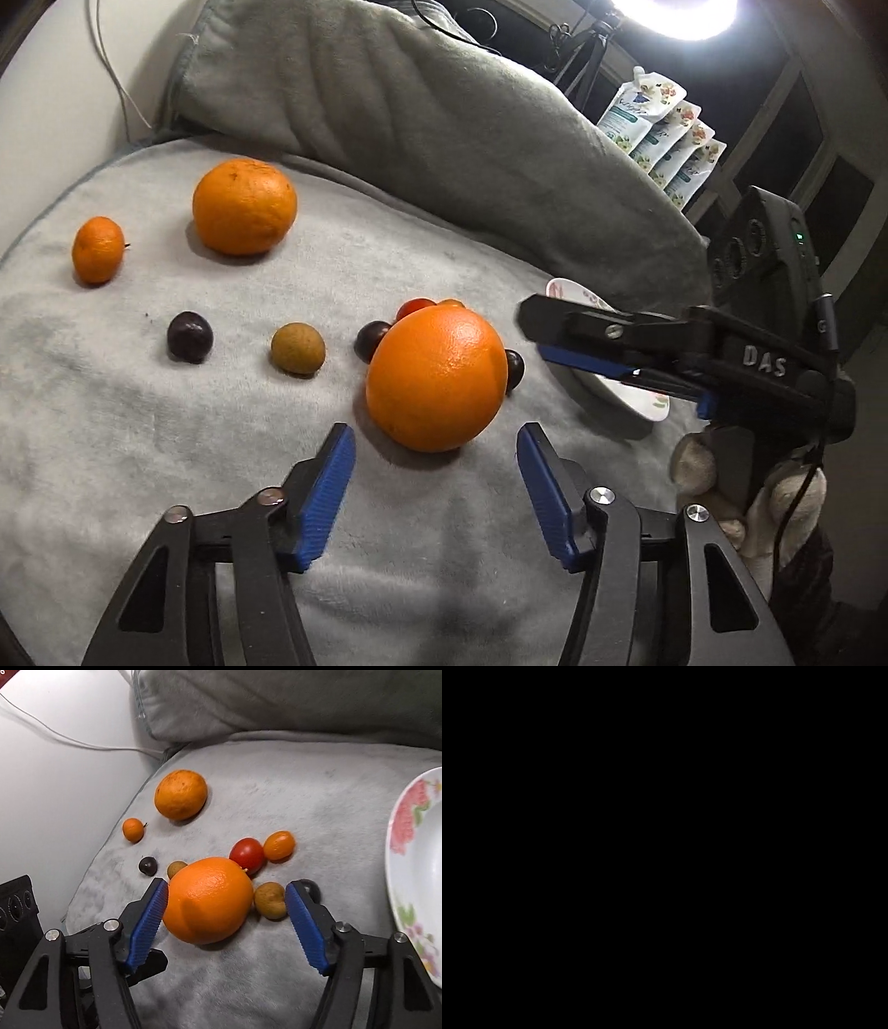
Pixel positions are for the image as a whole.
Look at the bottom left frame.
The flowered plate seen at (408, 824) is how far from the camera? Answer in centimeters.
Approximately 11.4 cm

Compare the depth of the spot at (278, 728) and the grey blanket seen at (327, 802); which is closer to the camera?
The grey blanket seen at (327, 802)

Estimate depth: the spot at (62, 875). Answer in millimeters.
Approximately 330 mm

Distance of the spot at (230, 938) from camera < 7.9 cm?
No

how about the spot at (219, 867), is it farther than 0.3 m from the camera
No

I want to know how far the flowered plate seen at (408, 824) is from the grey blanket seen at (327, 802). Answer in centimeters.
Approximately 8.6 cm

